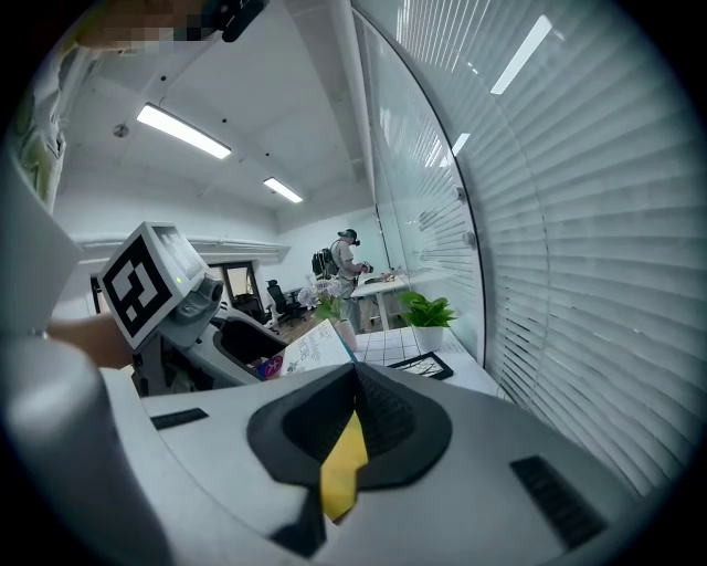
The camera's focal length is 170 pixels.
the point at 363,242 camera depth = 4.18 m
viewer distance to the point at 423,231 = 0.73 m
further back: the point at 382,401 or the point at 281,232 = the point at 281,232
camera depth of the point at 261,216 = 3.97 m
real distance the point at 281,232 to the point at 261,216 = 0.76 m
